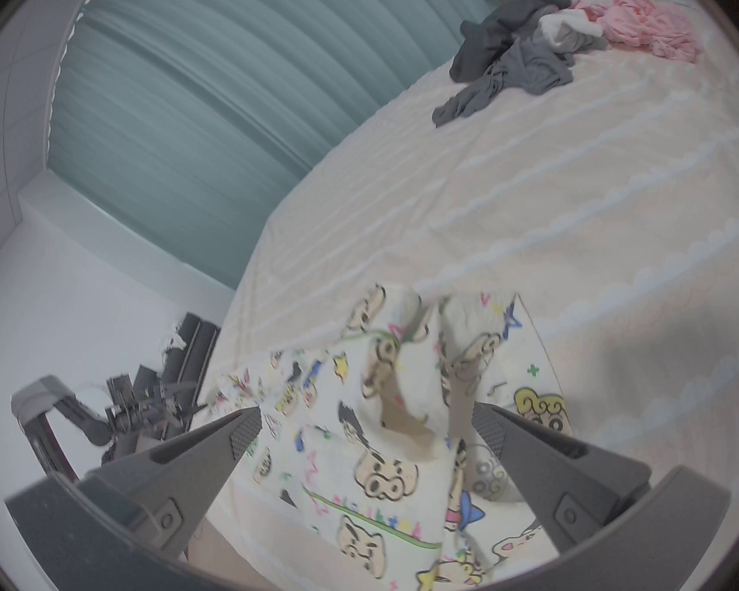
(1) Distance from camera: which is greater, the spot at pixel (230, 279) or the spot at pixel (162, 299)?
Solution: spot at pixel (230, 279)
(2) Tell me the distance from the viewpoint to the spot at pixel (411, 281). (in metres)
Solution: 0.24
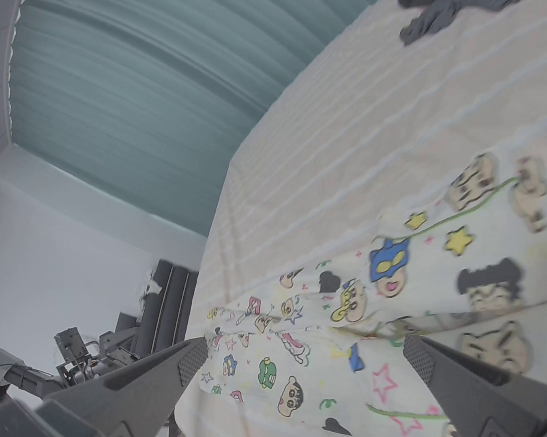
(3) Distance from camera: which is greater, the spot at pixel (444, 147) or the spot at pixel (362, 107)?
Solution: spot at pixel (362, 107)
(4) Tell me the distance from the viewpoint to the spot at pixel (251, 73). (in metres)
Solution: 1.25
